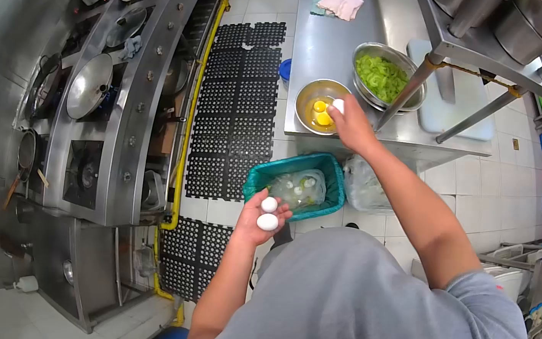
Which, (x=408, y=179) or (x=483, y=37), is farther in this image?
(x=408, y=179)

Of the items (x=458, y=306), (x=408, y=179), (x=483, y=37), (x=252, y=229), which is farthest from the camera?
(x=252, y=229)

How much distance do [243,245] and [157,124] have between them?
43.92 inches

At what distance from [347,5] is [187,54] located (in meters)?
1.15

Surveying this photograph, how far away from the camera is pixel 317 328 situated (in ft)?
0.69

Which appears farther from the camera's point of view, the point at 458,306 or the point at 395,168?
the point at 395,168

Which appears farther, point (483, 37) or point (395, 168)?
point (395, 168)

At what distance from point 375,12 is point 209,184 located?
1.37 metres

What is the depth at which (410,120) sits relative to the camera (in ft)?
2.12

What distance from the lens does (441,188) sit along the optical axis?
4.413 feet

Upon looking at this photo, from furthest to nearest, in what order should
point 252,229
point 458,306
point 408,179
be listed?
point 252,229, point 408,179, point 458,306

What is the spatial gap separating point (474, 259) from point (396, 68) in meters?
0.61

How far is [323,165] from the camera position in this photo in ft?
4.06

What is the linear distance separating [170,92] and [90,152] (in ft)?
2.54

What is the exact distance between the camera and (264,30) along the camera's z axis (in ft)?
5.50

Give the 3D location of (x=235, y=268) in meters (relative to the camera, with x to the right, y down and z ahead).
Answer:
(-0.079, 0.208, 0.464)

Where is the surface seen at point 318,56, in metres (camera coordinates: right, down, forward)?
(0.153, -0.378, 0.712)

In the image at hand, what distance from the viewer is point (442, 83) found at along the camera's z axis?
0.62m

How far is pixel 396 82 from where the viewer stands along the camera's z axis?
1.983 feet

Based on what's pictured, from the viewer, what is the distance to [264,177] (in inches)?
46.55

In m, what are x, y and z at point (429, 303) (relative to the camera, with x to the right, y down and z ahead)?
(0.176, 0.156, 0.190)

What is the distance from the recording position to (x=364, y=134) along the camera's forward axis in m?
0.46

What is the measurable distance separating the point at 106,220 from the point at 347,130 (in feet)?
3.07
